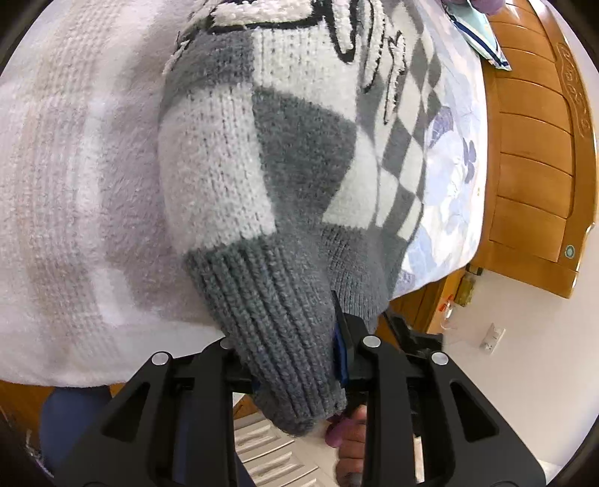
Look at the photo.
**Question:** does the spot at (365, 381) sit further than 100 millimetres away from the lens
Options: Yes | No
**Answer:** No

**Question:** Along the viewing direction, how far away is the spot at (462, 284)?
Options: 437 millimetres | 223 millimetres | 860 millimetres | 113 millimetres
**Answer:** 860 millimetres

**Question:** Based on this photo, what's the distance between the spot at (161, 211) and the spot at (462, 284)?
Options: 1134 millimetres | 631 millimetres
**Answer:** 1134 millimetres

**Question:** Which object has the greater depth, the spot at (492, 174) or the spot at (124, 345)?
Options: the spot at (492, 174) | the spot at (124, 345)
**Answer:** the spot at (492, 174)

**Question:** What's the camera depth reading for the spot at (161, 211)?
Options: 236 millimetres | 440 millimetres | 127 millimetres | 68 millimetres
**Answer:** 127 millimetres

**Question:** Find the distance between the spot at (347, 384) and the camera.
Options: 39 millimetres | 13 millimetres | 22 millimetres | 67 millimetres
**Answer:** 67 millimetres

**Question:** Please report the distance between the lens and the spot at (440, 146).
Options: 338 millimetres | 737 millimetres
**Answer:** 338 millimetres

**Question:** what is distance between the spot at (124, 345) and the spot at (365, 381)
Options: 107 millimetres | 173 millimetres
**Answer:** 173 millimetres

